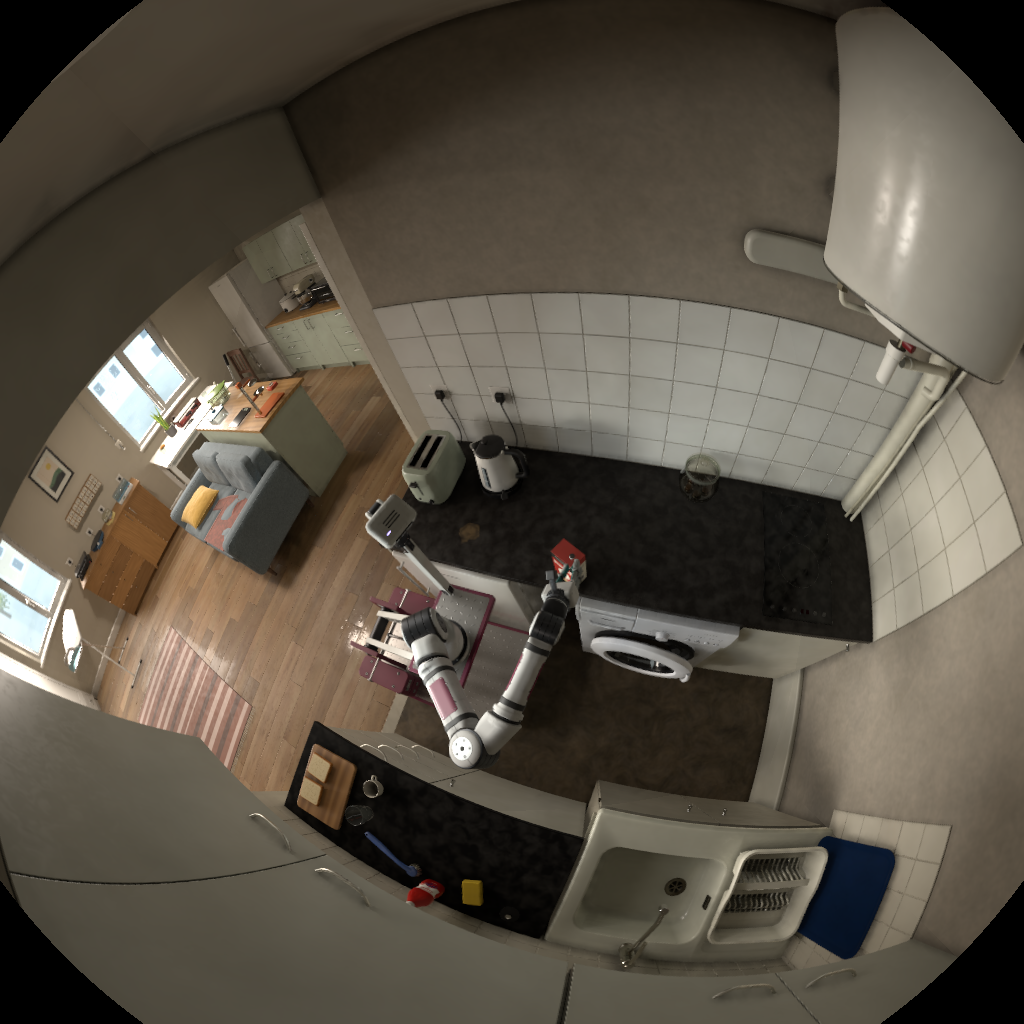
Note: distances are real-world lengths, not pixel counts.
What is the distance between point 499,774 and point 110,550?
4.60m

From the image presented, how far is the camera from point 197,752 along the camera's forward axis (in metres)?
0.60

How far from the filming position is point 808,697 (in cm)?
121.9

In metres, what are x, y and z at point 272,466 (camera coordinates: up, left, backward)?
(0.354, 1.865, -2.543)

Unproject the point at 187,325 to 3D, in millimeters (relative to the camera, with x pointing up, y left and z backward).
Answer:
(2431, 4229, -3241)

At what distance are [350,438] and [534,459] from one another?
2.54 m

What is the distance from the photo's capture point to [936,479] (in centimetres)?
63.6

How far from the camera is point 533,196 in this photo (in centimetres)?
73.4

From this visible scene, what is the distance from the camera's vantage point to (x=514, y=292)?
3.339ft

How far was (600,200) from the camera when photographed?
695 millimetres

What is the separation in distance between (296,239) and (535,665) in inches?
183.95

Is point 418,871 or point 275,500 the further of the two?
point 275,500

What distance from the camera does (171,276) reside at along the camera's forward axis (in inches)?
20.09

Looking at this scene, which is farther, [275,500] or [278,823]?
[275,500]

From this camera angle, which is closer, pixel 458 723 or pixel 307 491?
pixel 458 723

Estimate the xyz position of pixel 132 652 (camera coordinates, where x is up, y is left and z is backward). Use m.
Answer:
(-1.625, 4.390, -2.597)

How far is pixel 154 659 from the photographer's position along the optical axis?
8.179ft

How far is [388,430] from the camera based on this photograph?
132.48 inches

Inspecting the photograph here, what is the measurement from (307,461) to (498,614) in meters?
2.17

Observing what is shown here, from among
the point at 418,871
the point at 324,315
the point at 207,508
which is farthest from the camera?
the point at 324,315

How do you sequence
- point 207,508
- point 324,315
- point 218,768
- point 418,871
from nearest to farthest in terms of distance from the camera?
point 218,768 → point 418,871 → point 207,508 → point 324,315

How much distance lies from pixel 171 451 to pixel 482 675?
421.6 cm

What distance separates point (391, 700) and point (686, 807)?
5.607 ft
